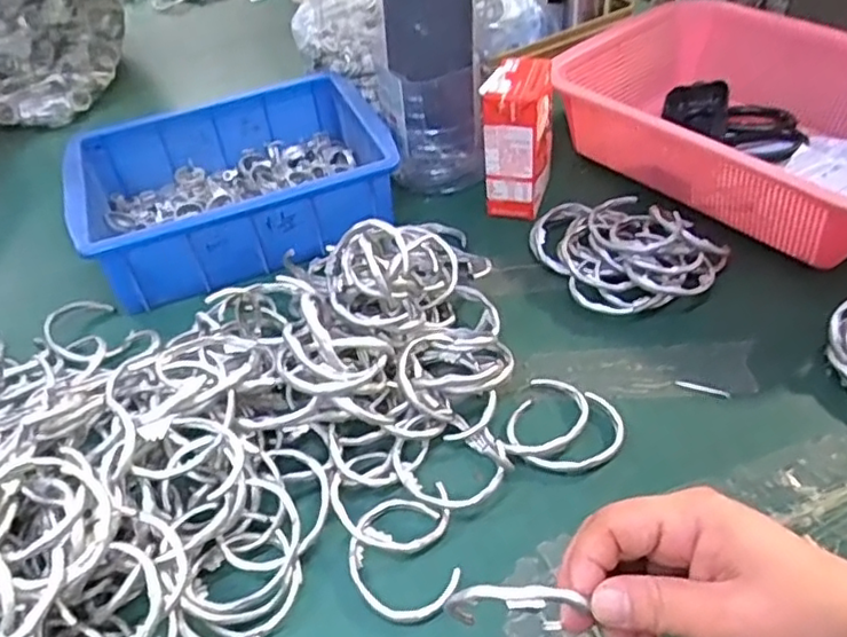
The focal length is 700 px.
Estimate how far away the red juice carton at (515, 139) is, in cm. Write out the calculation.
Endpoints: (515, 57), (515, 218)
Real span ≈ 12.9 cm
Span in pixels = 218 − 57 = 161 px
Depth = focal length × real span / span in pixels = 700 × 12.9 / 161 = 56.1 cm
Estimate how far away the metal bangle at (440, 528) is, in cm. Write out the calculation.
Endpoints: (403, 499), (403, 623)
Real span ≈ 6.6 cm
Span in pixels = 623 − 499 = 124 px
Depth = focal length × real span / span in pixels = 700 × 6.6 / 124 = 37.3 cm
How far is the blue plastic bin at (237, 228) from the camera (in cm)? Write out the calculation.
Endpoints: (67, 232), (396, 147)
Real span ≈ 28.2 cm
Span in pixels = √((396 − 67)² + (232 − 147)²) = 340 px
Depth = focal length × real span / span in pixels = 700 × 28.2 / 340 = 58.1 cm
